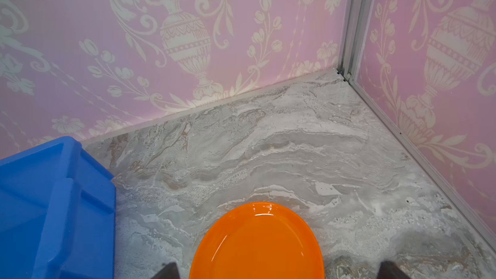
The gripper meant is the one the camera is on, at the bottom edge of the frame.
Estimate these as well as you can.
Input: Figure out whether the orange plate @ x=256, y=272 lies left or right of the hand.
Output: left
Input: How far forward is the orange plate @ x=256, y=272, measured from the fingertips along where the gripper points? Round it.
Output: ~10 centimeters
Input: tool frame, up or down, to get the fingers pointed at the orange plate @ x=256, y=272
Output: down
